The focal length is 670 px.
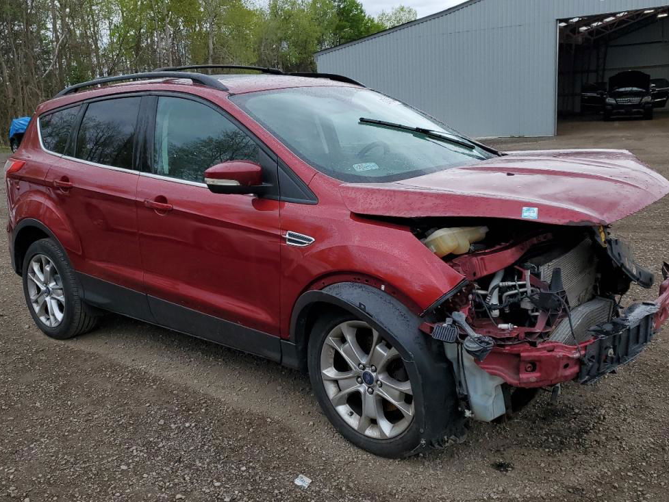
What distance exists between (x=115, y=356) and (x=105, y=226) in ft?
3.22

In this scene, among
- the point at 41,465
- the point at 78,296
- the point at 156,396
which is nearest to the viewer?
the point at 41,465

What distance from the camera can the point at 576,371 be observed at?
2.83m

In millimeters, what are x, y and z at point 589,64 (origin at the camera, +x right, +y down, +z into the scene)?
(13302, -9739, 35645)

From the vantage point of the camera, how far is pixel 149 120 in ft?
13.8

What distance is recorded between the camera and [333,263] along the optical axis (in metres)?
3.18

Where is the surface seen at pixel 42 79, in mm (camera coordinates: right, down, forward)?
(-15137, -8879, 34432)

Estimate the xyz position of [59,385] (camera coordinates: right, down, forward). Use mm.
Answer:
(-1790, 880, 4295)

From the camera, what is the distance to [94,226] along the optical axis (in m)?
4.50

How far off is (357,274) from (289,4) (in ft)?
245

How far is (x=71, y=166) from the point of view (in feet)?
15.3

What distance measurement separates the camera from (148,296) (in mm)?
4268

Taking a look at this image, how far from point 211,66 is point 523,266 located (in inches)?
118

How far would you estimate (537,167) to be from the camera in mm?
3485

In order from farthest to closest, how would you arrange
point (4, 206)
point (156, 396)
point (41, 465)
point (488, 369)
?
point (4, 206) > point (156, 396) > point (41, 465) > point (488, 369)

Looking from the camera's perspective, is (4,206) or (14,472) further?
(4,206)

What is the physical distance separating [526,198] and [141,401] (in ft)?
8.43

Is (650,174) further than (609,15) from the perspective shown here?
No

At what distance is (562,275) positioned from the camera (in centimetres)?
329

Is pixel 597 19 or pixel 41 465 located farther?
pixel 597 19

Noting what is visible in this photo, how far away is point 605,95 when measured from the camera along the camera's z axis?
2778 cm

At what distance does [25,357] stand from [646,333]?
407 centimetres

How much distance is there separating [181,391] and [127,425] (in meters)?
0.47
